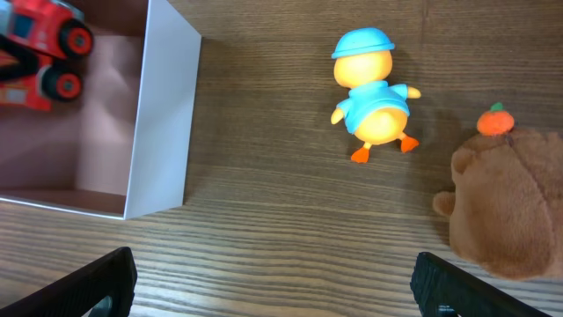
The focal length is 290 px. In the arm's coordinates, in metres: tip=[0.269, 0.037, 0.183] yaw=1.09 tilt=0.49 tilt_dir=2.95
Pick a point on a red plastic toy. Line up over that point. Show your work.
Red plastic toy: at (46, 35)
Where the gripper would land: (308, 200)
Offset right in the image ≈ -0.224 m
Offset up in the image ≈ 0.146 m
Image right, in the arm's axes = (cos(yaw), sin(yaw)) = (cos(1.09), sin(1.09)) = (0.462, 0.887)
Image up, in the arm's axes = (-sin(yaw), cos(yaw)) = (-0.887, 0.462)
Move = offset right × image right + offset up × image up = -0.224 × (0.462, 0.887) + 0.146 × (-0.887, 0.462) = (-0.233, -0.131) m
New position = tip + move = (0.269, 0.037) + (-0.233, -0.131) = (0.036, -0.094) m
Distance to move = √((-0.233)² + (-0.131)²) = 0.267 m
Lined up already (within 0.02 m)? 0.267 ≥ 0.02, so no
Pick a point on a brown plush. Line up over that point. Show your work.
Brown plush: at (503, 207)
Where the gripper would land: (308, 200)
Offset right in the image ≈ 0.138 m
Offset up in the image ≈ 0.005 m, ignoring height (the point only appears below the landing spot because of the viewpoint)
Image right, in the arm's axes = (cos(yaw), sin(yaw)) = (cos(1.09), sin(1.09)) = (0.462, 0.887)
Image up, in the arm's axes = (-sin(yaw), cos(yaw)) = (-0.887, 0.462)
Move = offset right × image right + offset up × image up = 0.138 × (0.462, 0.887) + 0.005 × (-0.887, 0.462) = (0.059, 0.125) m
New position = tip + move = (0.269, 0.037) + (0.059, 0.125) = (0.328, 0.162) m
Distance to move = √(0.059² + 0.125²) = 0.138 m
Lined up already (within 0.02 m)? 0.138 ≥ 0.02, so no
